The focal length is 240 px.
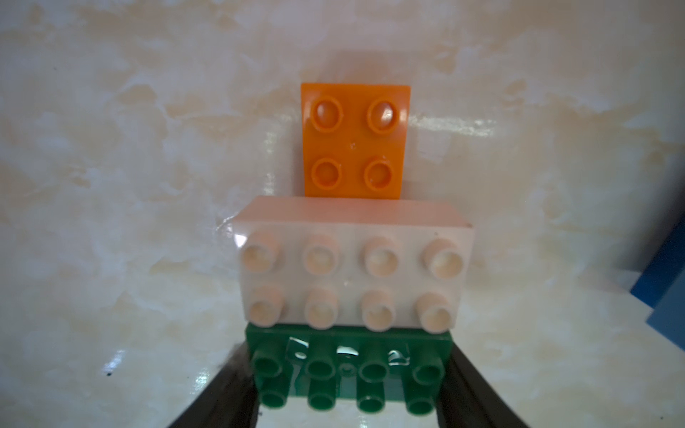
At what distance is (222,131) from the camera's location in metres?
0.09

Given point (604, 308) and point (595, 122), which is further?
point (604, 308)

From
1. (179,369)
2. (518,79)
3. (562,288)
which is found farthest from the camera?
(179,369)

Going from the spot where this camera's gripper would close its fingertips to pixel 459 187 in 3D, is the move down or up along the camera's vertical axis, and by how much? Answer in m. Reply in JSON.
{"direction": "up", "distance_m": 0.059}

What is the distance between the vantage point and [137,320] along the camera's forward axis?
12.4 cm

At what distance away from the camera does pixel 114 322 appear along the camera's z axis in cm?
12.5

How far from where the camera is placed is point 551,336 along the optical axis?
4.93 inches

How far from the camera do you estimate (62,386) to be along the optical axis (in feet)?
0.46

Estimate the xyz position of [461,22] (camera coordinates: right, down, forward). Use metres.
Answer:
(0.040, -0.059, 0.081)

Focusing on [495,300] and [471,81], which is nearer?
[471,81]

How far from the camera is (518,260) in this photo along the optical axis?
11.0 cm

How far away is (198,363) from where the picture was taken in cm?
13.4

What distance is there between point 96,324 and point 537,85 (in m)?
0.23

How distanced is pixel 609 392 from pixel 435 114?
184 mm

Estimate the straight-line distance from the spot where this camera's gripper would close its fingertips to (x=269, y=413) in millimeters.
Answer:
84

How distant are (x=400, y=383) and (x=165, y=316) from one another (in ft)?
0.39

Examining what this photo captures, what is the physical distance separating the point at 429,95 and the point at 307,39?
1.85 inches

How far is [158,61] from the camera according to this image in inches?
3.36

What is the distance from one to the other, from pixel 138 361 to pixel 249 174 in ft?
0.41

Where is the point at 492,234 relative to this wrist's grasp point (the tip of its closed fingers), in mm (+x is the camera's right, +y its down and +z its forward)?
(66, -40, 11)

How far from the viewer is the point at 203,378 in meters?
0.14

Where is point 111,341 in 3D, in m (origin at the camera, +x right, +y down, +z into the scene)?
(-0.125, 0.067, 0.129)

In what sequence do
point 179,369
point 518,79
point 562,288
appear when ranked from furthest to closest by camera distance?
point 179,369
point 562,288
point 518,79

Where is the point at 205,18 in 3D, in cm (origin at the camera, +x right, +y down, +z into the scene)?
(-4.7, -6.0, 8.1)

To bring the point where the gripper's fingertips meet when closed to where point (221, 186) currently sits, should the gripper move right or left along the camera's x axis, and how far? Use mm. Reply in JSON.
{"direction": "left", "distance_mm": 51}

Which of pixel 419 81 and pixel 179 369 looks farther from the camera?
pixel 179 369
